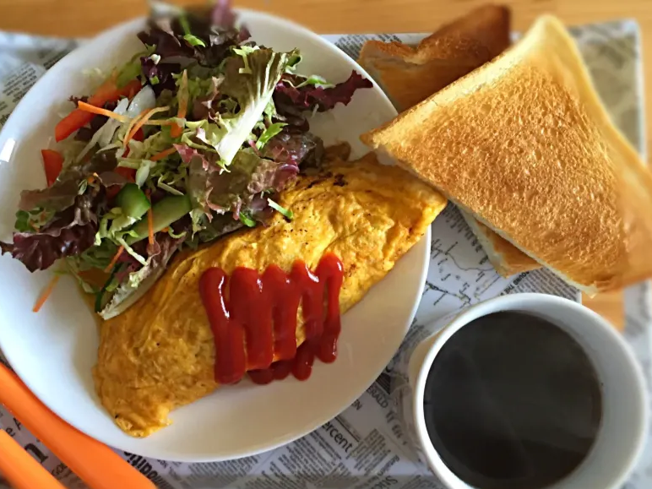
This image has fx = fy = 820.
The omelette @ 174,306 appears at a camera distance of 40.6 cm.
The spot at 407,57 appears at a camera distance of 43.5 cm.
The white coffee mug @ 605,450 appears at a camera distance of 35.1 cm.
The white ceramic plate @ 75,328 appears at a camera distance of 42.6 cm.
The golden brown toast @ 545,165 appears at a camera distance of 40.0 cm.
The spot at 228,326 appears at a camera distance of 39.8 cm.
